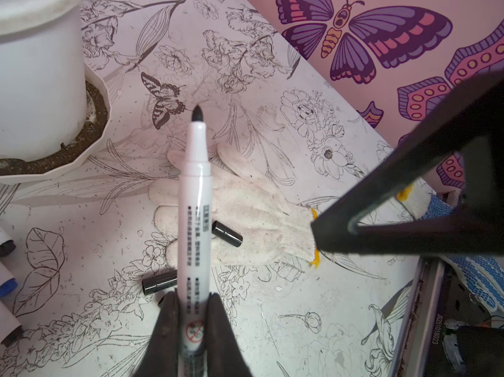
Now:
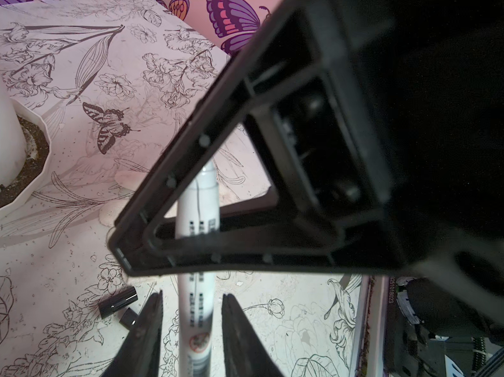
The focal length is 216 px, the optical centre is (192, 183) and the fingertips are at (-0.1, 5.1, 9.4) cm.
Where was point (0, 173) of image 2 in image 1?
[64, 131]
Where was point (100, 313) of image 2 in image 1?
[142, 289]
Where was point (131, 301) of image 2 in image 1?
[172, 284]
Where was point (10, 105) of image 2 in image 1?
[82, 63]
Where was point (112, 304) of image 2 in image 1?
[154, 283]
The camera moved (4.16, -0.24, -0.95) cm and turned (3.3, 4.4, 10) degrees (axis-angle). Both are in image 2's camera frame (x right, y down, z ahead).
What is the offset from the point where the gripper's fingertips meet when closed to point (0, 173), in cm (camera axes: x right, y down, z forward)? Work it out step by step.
In image 1: (64, 131)
Lens distortion: small
Without the rotation = (64, 131) rotated by (-3.3, -4.4, -10) degrees = (35, 167)
Disparity in x = 35 - 0 = 35 px
Pixels from centre = 35 - 192 = -157 px
Depth = (focal length · move right - pixels from centre · move ahead) / disparity = (216 · 4.16 - (-157) · (-0.95)) / 35 = (898.56 - 149.15) / 35 = 749.41 / 35 = 21.4 cm
Right of the camera = (x - centre x) · depth / focal length = (0 - 192) · 21.4 / 216 = -19.0 cm
Down from the camera = (y - centre y) · depth / focal length = (173 - 183) · 21.4 / 216 = -1.0 cm
Offset = (right, down, depth) - fingertips = (-19.0, -1.0, 21.4) - (-0.1, 5.1, 9.4) = (-18.9, -6.1, 12.0) cm
Is that point where the fingertips would close? no
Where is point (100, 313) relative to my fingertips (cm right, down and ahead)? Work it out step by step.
In image 1: (142, 289)
Lens distortion: small
Without the rotation = (142, 289) rotated by (-3.3, -4.4, -10) degrees = (144, 316)
Disparity in x = 144 - 100 = 44 px
Pixels from centre = 144 - 192 = -48 px
Depth = (focal length · move right - pixels from centre · move ahead) / disparity = (216 · 4.16 - (-48) · (-0.95)) / 44 = (898.56 - 45.6) / 44 = 852.96 / 44 = 19.4 cm
Right of the camera ≈ -8.2 cm
Down from the camera ≈ 11.0 cm
Offset = (right, down, depth) - fingertips = (-8.2, 11.0, 19.4) - (-0.1, 5.1, 9.4) = (-8.1, 5.9, 10.0) cm
Is that point where the fingertips would close? no
